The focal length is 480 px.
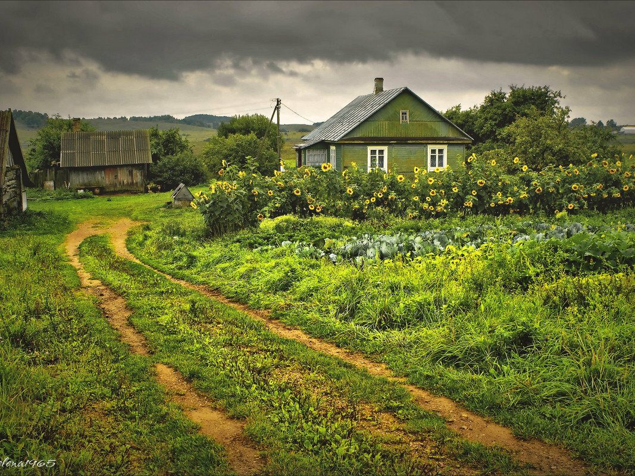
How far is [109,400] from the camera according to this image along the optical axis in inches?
164

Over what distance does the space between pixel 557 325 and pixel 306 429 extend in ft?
9.39

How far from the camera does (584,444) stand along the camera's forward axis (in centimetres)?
346

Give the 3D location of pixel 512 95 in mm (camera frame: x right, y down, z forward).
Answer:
(15589, -11384, 37982)

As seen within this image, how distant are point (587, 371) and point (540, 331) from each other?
26.0 inches

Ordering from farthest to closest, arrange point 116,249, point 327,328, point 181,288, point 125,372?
1. point 116,249
2. point 181,288
3. point 327,328
4. point 125,372

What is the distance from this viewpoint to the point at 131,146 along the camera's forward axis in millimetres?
31945

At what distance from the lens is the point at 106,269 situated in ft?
31.8

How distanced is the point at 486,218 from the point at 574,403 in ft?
31.3

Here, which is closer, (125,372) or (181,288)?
(125,372)

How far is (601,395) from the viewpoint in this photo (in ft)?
12.6

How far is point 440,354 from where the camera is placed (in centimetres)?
501

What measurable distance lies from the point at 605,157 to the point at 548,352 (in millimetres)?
25509

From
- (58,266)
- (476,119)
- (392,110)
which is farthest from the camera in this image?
(476,119)

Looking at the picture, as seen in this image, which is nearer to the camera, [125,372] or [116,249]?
[125,372]

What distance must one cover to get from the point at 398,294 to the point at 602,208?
435 inches

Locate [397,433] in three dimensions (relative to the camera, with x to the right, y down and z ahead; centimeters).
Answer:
(63, 153, 373)

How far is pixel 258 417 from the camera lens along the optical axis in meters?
3.91

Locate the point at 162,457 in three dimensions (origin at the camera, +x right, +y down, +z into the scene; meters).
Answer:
(-1.10, 1.56, 3.38)

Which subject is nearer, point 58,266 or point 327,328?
point 327,328

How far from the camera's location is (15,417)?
11.9ft

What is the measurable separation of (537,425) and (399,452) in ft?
3.91

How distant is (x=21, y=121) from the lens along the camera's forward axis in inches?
1069
